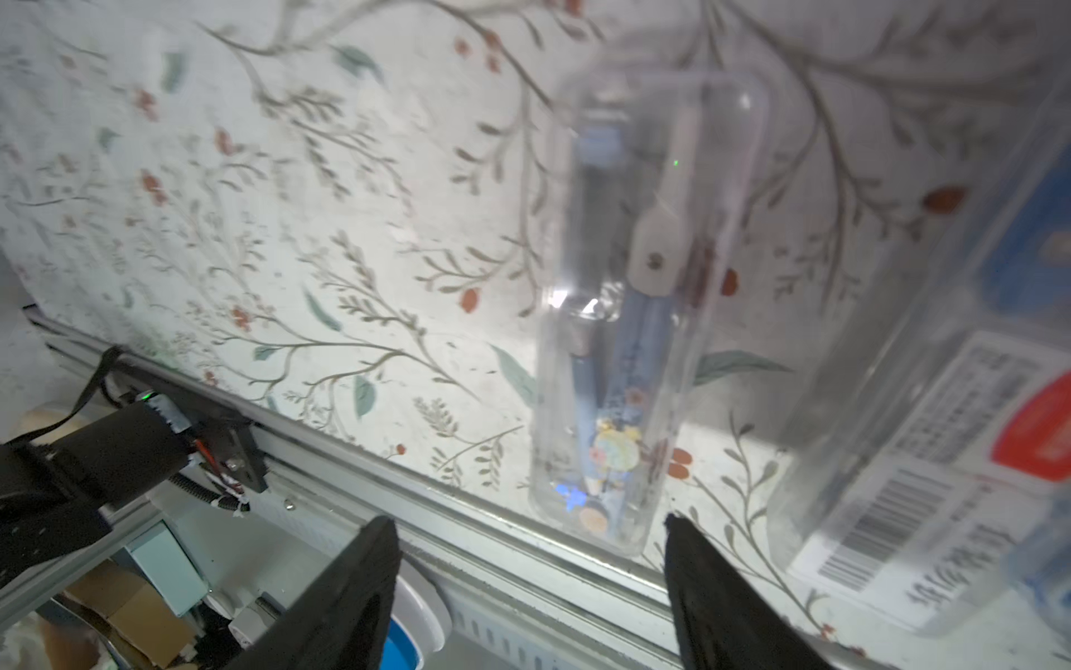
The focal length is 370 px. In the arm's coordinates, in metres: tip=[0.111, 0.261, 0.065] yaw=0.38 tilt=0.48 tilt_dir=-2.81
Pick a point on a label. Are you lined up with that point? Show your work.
Label: at (927, 465)
Where the gripper would land: (598, 421)
Gap right in the image ≈ 0.076 m
Gap up in the image ≈ 0.027 m (as if seen from straight overhead; perspective puts the point's pixel below the landing spot)
Image right, in the arm's axes = (cos(yaw), sin(yaw)) = (cos(0.38), sin(0.38)) = (0.929, 0.371)
Image up, in the arm's axes = (-sin(yaw), cos(yaw)) = (-0.371, 0.929)
Move = gap right × image right + gap up × image up = 0.076 × (0.929, 0.371) + 0.027 × (-0.371, 0.929) = (0.061, 0.053) m
Goal = tip + move = (0.111, 0.261) + (0.061, 0.053) = (0.172, 0.314) m
Length of the move = √(0.061² + 0.053²) = 0.081 m
Lined up (within 0.02 m)? 0.081 ≥ 0.02, so no
